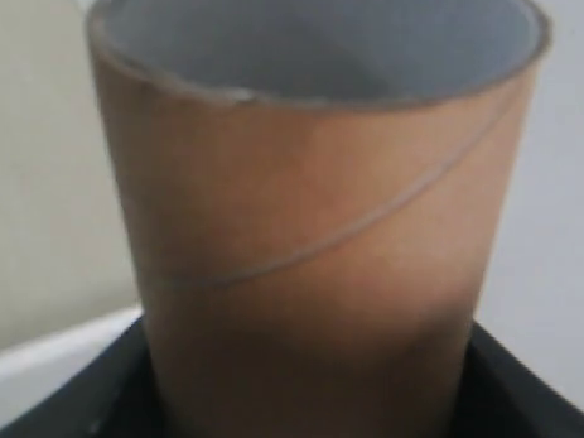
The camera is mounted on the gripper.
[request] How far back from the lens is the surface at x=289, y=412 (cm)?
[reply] 8.0 cm or so.
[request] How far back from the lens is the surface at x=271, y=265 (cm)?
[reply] 6.7 cm or so.
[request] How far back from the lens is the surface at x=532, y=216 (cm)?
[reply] 46.5 cm or so.
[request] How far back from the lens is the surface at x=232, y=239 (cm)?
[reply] 6.6 cm or so.
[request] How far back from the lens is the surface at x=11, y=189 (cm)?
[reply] 61.4 cm or so.
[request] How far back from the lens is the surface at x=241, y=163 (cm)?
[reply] 6.0 cm or so.
